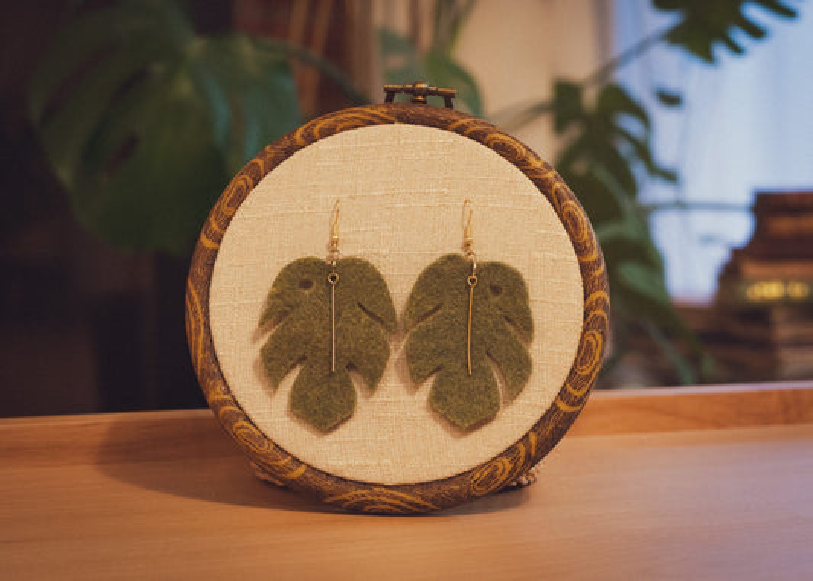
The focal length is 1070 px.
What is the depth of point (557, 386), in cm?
38.4
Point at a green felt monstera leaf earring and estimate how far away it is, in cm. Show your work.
Pixel: (327, 333)
Edge pixels: (318, 427), (336, 202)
Size in the image = sqrt((336 - 318)^2 + (427 - 202)^2) = 226 px
Real size ≈ 8.2 cm
Depth = focal length * real size / size in the image = 1070 * 8.2 / 226 = 38.8 cm
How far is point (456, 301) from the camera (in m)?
0.388
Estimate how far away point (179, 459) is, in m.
0.455
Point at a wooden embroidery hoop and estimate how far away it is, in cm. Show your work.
Pixel: (437, 488)
Edge pixels: (199, 372), (604, 275)
Size in the image = sqrt((604 - 199)^2 + (372 - 275)^2) = 416 px
Real size ≈ 15.2 cm
Depth = focal length * real size / size in the image = 1070 * 15.2 / 416 = 39.1 cm
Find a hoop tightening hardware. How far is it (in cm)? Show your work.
Pixel: (420, 93)
Edge pixels: (385, 90), (455, 95)
Size in the image = sqrt((455 - 385)^2 + (95 - 90)^2) = 70 px
Real size ≈ 2.7 cm
Depth = focal length * real size / size in the image = 1070 * 2.7 / 70 = 41.3 cm
